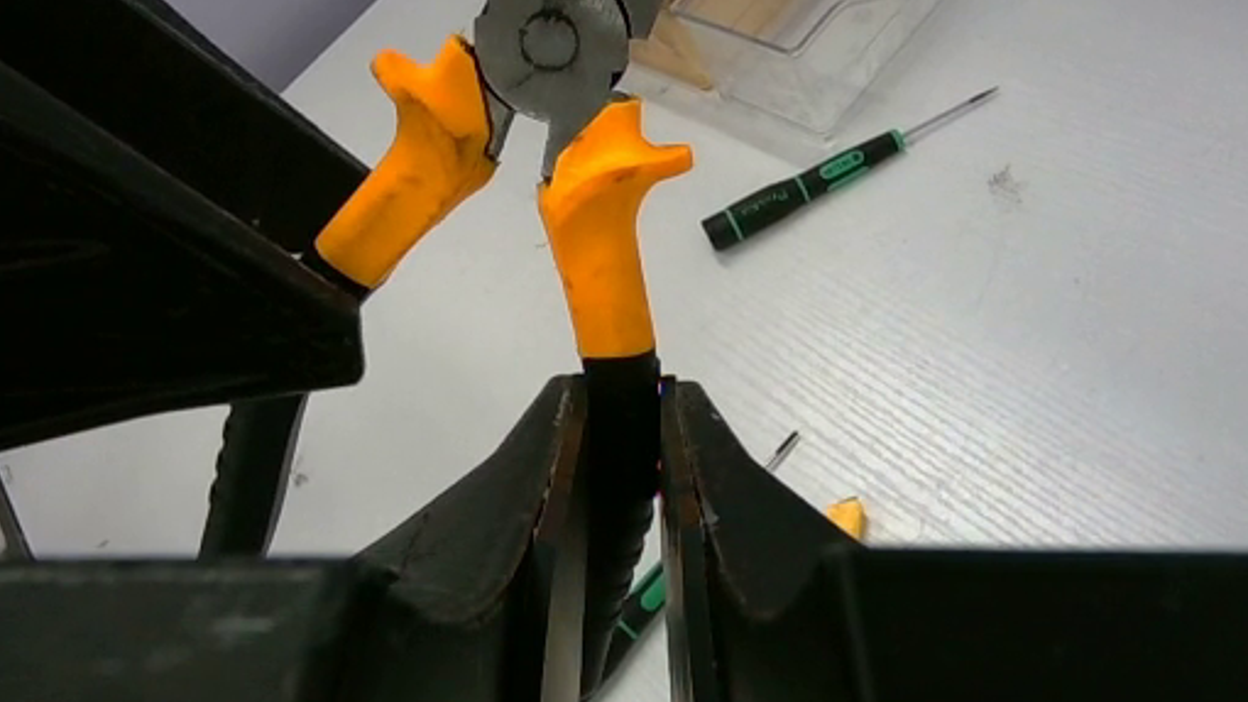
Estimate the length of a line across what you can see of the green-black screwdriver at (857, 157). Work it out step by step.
True size: about 13.5 cm
Opposite edges: (708, 238), (969, 98)
Size in pixels = sqrt((969 - 708)^2 + (238 - 98)^2) = 296 px
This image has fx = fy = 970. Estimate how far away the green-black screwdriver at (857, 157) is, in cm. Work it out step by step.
Depth = focal length * true size / size in pixels = 970 * 13.5 / 296 = 44.2 cm
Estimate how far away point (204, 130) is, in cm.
16.1
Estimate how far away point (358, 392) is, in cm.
48.5
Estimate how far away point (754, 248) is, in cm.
43.7
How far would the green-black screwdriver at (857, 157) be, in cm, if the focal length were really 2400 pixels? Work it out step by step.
Depth = focal length * true size / size in pixels = 2400 * 13.5 / 296 = 109.5 cm
